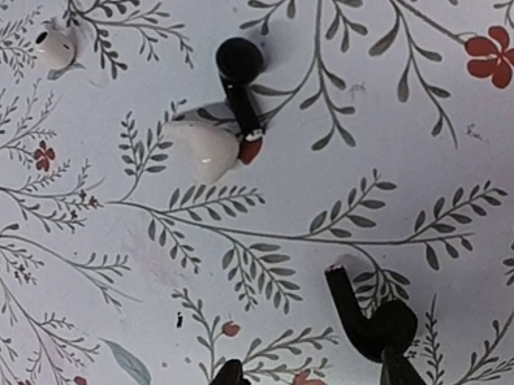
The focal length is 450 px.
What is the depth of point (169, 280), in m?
0.15
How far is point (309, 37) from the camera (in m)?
0.14
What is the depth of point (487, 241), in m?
0.12
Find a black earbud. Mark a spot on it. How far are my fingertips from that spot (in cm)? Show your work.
Where the fingertips would meet: at (314, 376), depth ≈ 9.3 cm
Black earbud: at (238, 57), depth ≈ 12.8 cm
Forward = object depth - fingertip depth = 12.8 - 9.3 = 3.5 cm
Right of the fingertips ≈ -2.2 cm
Down from the fingertips ≈ -7.9 cm
Straight-line distance = √(forward² + right² + down²) = √(3.5² + (-2.2)² + (-7.9)²) = 8.9 cm
